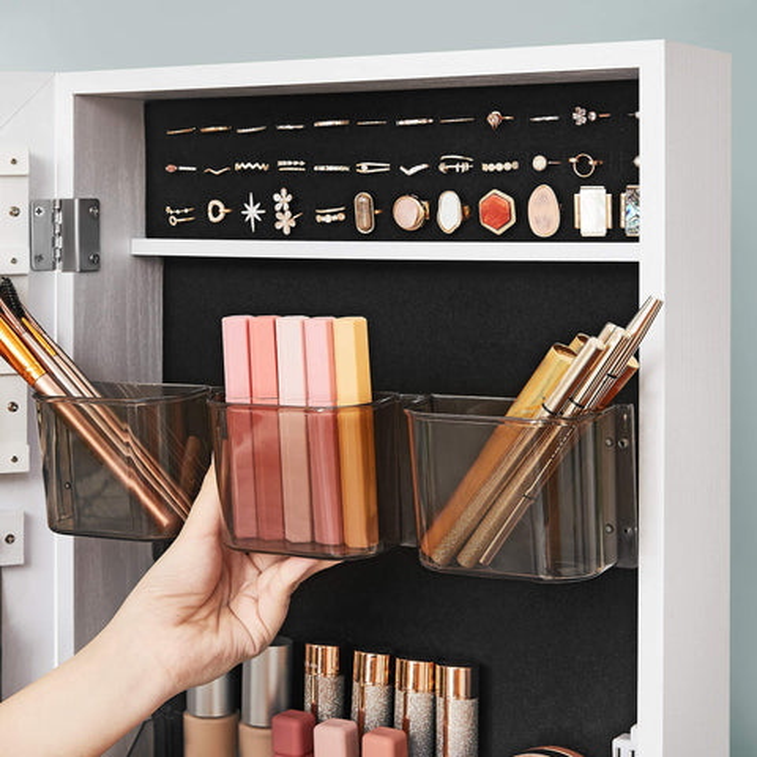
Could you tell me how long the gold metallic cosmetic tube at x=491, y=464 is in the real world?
about 122mm
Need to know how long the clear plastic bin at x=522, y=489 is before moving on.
about 110mm
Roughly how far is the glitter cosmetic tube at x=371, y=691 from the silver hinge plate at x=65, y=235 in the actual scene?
about 303mm
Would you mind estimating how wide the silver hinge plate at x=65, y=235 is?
about 38mm
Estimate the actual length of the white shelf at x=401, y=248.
about 265mm
